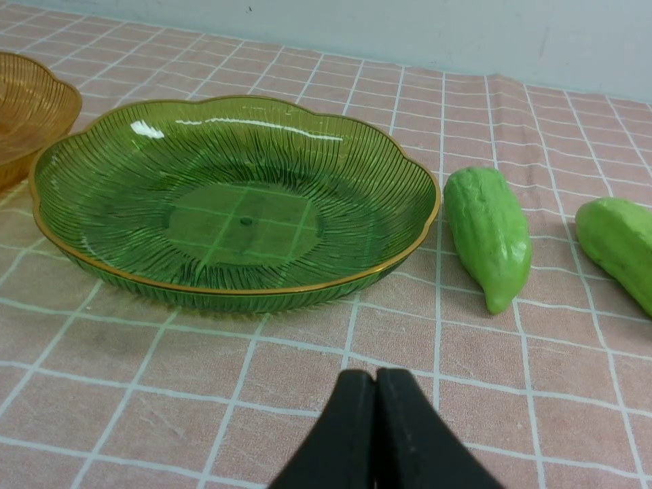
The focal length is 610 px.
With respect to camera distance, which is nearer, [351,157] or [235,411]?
[235,411]

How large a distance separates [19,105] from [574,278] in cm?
43.4

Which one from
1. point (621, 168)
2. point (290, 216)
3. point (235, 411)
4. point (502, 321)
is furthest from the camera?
point (621, 168)

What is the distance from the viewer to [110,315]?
0.331 metres

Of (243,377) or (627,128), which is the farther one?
(627,128)

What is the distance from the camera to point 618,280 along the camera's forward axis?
0.387m

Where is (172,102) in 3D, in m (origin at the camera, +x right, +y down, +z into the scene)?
(-0.114, -0.106, 0.469)

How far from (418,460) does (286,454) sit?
20.0 cm

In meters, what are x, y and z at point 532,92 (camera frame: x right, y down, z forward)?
(0.233, -0.171, 0.689)

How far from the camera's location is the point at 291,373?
0.307m

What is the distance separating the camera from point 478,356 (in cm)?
32.9

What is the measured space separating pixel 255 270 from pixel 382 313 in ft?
0.270

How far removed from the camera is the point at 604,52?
2.262ft

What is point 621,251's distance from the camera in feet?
1.239

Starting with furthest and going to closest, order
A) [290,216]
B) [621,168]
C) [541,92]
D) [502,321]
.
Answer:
[541,92]
[621,168]
[290,216]
[502,321]

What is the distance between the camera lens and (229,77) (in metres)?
0.641

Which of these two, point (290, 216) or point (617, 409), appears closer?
point (617, 409)

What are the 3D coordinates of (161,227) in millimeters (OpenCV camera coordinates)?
(-106, -11, 404)

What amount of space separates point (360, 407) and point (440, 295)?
0.280 m

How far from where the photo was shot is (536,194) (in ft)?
1.619

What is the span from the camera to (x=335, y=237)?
41.2cm

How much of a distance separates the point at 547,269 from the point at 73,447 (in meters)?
0.299

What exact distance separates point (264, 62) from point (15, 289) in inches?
16.71
